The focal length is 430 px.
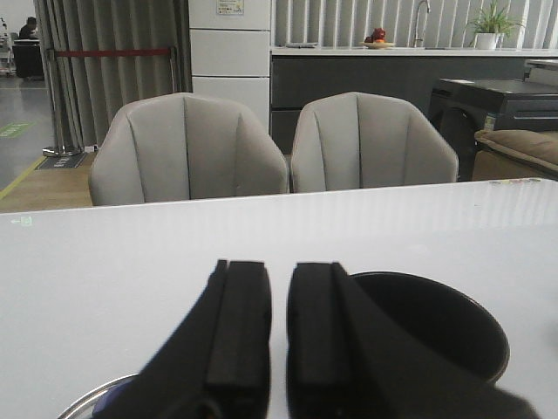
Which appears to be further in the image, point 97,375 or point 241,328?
point 97,375

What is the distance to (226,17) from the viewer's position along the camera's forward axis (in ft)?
9.714

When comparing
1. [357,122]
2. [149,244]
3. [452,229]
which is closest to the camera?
[149,244]

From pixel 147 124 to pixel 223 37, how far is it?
2.124 metres

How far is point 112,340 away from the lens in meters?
0.489

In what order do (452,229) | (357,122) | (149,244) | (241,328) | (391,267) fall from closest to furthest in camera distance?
(241,328), (391,267), (149,244), (452,229), (357,122)

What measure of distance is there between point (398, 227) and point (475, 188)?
1.012 feet

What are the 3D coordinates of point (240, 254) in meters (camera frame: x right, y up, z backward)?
(-0.063, -0.102, -0.676)

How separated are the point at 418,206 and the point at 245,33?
247.4 cm

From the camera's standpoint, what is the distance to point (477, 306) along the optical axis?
40.6 cm

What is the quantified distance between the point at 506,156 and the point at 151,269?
1.581 metres

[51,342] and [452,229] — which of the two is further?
[452,229]

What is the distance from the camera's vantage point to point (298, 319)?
3.76 inches

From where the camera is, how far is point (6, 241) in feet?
2.298

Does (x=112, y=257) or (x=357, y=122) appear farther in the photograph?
(x=357, y=122)

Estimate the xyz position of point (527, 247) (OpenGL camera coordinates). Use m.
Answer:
(0.413, -0.095, -0.718)

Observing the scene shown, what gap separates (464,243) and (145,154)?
759 mm

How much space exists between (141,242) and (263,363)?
0.671 m

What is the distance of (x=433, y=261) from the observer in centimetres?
67.1

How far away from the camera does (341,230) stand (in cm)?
76.2

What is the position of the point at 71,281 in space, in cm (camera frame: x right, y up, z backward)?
(-29.1, -12.7, -60.0)

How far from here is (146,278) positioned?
2.005ft

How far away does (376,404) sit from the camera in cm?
6.8
